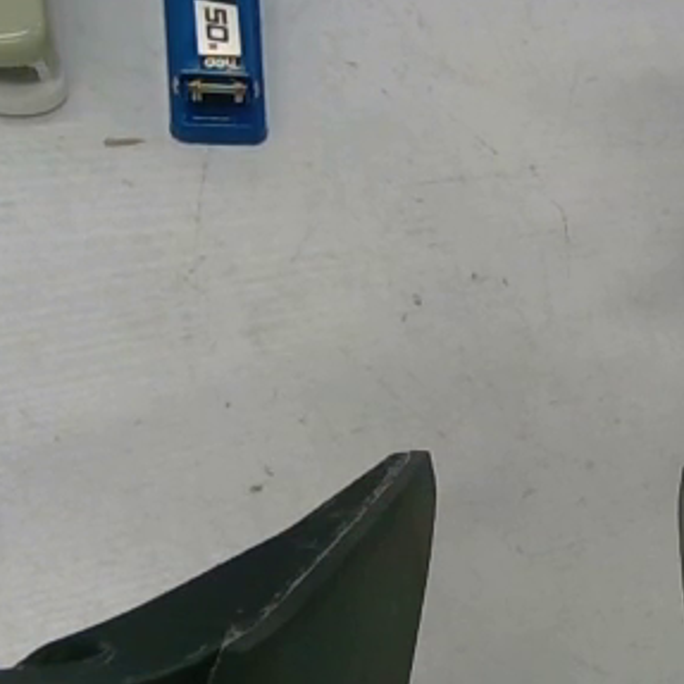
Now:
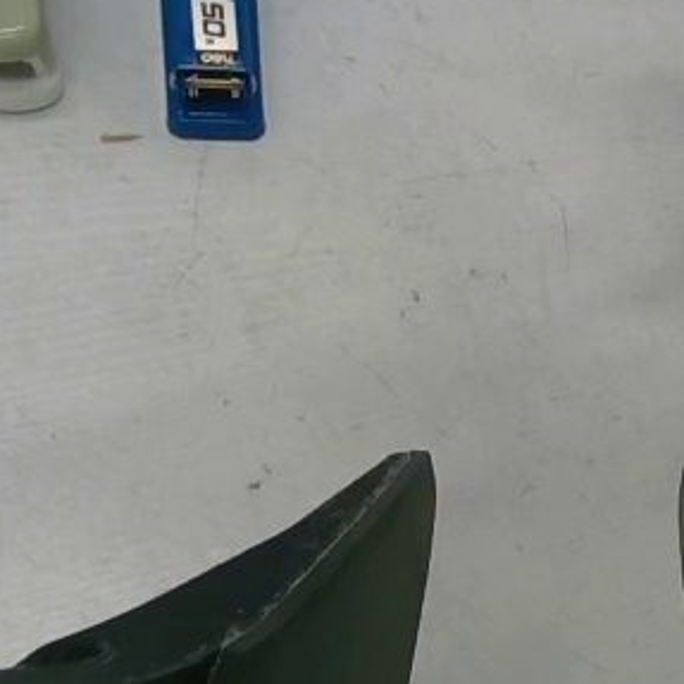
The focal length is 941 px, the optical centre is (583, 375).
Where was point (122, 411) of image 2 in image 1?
[125, 413]
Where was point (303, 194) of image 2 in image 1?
[305, 198]
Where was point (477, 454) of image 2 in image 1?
[478, 457]
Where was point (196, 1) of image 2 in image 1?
[200, 6]
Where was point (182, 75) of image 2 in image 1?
[185, 79]
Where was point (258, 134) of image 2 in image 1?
[261, 139]
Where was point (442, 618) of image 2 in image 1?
[442, 620]
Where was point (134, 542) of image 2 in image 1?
[136, 544]
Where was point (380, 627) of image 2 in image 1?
on the gripper
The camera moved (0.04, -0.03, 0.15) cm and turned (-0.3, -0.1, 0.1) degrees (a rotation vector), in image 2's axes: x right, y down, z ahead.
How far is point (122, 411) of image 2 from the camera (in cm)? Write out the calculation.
In image 1: (125, 413)
Lens distortion: small
With the camera's turn undone = (125, 413) rotated by (0.3, 0.1, -0.1) degrees = (127, 409)
Disparity in x = 127 - 122 = 5 px, too small to triangulate
Depth ≈ 27.8 cm
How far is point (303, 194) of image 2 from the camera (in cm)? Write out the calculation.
In image 1: (305, 198)
Lens distortion: small
With the camera's turn undone = (305, 198) rotated by (0.3, 0.1, -0.1) degrees = (306, 193)
Disparity in x = 306 - 303 = 3 px, too small to triangulate
Depth ≈ 32.8 cm
